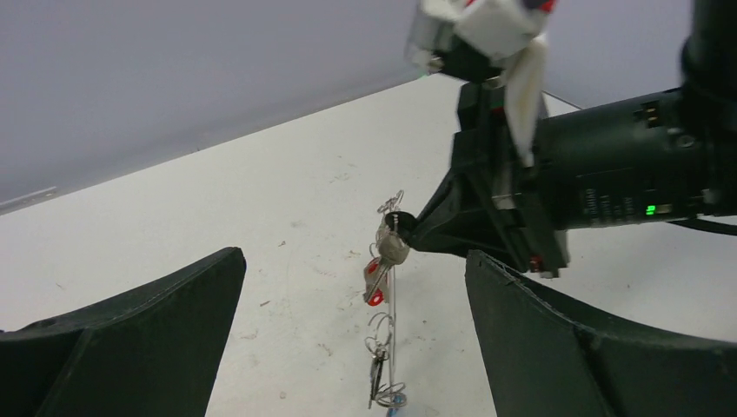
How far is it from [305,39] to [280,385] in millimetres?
598

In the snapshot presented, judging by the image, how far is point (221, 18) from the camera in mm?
600

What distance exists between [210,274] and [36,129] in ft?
2.074

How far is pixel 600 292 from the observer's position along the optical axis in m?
0.448

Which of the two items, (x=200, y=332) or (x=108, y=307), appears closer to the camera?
(x=108, y=307)

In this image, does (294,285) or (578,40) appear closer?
(294,285)

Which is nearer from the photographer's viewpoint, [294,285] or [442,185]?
[442,185]

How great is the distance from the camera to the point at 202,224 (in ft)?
1.750

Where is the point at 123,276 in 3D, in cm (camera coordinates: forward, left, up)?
(46.9, 30.5, -8.0)

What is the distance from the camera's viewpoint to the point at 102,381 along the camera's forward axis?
0.071m

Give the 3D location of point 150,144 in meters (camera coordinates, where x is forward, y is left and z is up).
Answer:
(0.657, 0.379, 0.121)

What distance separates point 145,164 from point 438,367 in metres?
0.591

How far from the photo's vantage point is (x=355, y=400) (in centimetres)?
36.1

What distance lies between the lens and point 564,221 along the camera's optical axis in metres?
0.173

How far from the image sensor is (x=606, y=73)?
2.492ft

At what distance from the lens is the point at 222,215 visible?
1.794 ft

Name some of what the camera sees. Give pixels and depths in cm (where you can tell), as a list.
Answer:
- table [261,217]: 54.3 cm
- red tag [376,297]
- keyring [380,350]
- keys [389,250]: 25.8 cm

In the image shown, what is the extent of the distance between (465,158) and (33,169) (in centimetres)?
70.2
